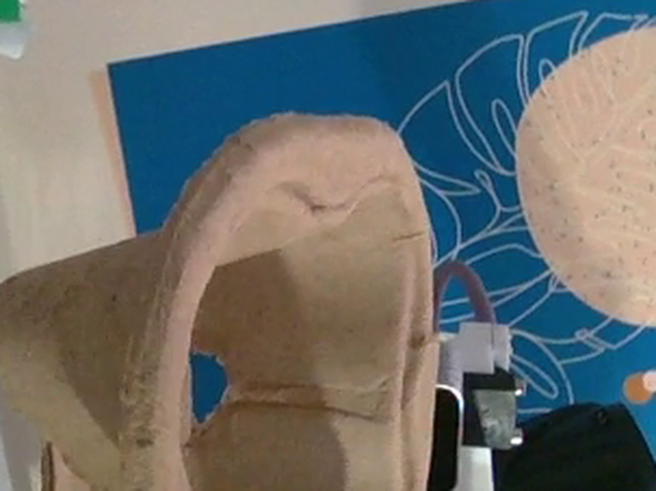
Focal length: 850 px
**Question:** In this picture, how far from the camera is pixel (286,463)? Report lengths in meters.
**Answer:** About 0.141 meters.

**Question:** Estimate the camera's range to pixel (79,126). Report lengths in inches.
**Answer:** About 27.8 inches.

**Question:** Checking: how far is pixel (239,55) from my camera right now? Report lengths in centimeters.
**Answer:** About 69.7 centimeters.

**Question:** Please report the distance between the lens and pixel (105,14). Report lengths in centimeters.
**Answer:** About 69.7 centimeters.

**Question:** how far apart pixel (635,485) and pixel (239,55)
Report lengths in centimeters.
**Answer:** About 48.5 centimeters.

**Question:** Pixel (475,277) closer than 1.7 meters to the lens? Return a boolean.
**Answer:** True

